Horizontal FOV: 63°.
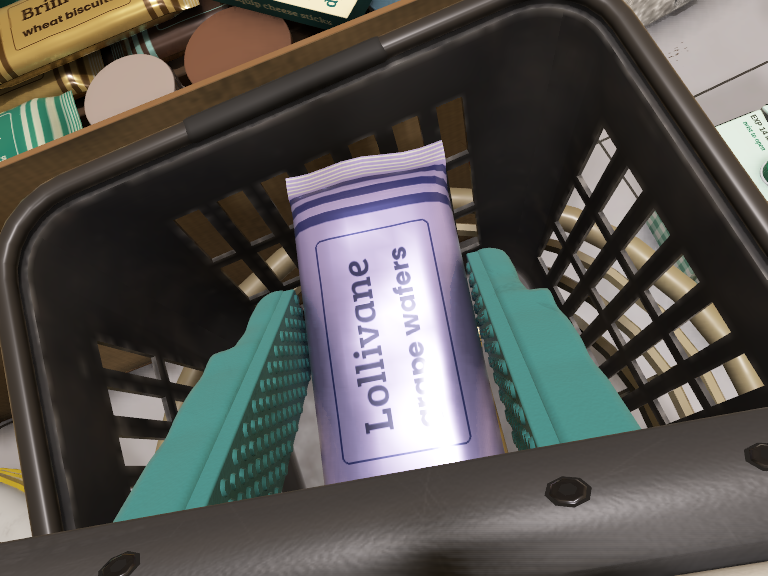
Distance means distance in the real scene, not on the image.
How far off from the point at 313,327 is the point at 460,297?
0.137 ft

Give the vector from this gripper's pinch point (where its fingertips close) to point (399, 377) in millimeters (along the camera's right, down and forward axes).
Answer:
(3, 18, -22)

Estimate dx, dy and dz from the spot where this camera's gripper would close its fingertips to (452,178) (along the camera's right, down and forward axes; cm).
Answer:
(6.9, -11.7, 44.8)

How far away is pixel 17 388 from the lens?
0.248 m

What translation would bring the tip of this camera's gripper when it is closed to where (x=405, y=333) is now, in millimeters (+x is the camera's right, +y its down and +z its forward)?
(5, 6, -18)

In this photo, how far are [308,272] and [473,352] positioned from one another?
53 mm

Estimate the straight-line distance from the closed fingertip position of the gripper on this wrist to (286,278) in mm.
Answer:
541

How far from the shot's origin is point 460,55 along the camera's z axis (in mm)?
288

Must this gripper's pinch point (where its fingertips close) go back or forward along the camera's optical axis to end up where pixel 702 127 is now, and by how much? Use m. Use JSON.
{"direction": "forward", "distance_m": 0.054}

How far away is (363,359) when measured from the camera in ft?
0.549

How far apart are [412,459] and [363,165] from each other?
92 millimetres

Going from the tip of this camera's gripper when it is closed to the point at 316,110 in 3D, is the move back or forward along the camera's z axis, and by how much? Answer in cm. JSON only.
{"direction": "forward", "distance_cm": 10.0}

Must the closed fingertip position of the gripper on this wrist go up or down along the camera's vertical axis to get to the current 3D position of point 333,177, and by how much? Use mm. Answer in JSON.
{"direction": "up", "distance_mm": 41}

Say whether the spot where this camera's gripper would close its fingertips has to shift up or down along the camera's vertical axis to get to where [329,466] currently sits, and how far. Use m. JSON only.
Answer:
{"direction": "down", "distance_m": 0.041}

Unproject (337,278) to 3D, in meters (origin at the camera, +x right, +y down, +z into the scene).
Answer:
(-0.013, -0.003, 0.176)

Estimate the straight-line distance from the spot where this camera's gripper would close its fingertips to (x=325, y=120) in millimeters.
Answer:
139

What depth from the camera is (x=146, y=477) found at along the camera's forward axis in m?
0.105

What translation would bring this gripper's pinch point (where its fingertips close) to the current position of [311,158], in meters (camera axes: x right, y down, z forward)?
(-0.037, -0.071, 0.125)

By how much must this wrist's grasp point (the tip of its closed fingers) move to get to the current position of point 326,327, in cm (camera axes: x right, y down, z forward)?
(-1.7, 0.5, -1.3)

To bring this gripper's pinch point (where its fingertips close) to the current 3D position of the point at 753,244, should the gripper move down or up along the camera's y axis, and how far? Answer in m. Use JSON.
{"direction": "up", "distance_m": 0.022}
